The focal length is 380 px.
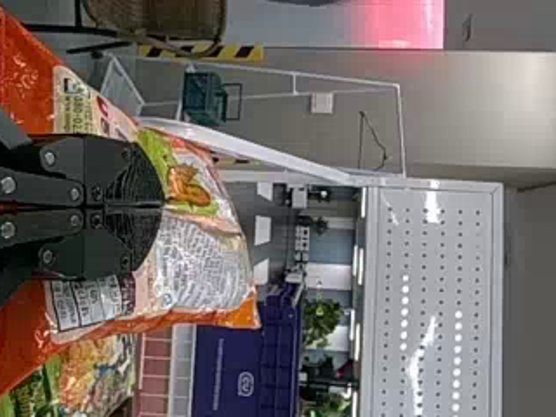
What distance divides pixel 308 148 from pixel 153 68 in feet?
3.60

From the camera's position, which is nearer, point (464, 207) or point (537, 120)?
point (464, 207)

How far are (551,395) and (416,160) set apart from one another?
5.665 feet

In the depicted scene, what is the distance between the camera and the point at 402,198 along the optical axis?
538mm

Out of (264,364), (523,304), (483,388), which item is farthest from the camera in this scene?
(523,304)

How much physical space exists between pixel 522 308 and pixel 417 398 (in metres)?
2.73

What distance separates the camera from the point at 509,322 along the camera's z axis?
2824 mm

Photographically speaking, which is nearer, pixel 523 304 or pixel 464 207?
pixel 464 207

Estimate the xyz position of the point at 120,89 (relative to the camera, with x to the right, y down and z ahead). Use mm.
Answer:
(-857, -650, 2067)

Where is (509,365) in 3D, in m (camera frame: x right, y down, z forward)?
(1.764, 1.198, 2.790)

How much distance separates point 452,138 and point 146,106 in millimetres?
1833

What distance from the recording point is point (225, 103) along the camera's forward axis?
2099 mm

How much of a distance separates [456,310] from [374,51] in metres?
2.06

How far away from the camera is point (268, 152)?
15.73 inches

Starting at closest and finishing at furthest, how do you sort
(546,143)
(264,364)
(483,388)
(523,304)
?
1. (483,388)
2. (264,364)
3. (546,143)
4. (523,304)

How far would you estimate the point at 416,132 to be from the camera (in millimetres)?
2161

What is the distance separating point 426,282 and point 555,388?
2.51m

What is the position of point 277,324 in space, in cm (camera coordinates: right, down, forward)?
(-0.2, 35.9, 116.9)

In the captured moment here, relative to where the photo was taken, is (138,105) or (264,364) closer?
(264,364)

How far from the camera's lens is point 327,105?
222.3 centimetres

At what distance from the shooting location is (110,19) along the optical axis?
1398mm

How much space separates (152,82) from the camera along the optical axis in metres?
2.35

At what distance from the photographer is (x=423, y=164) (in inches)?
84.91
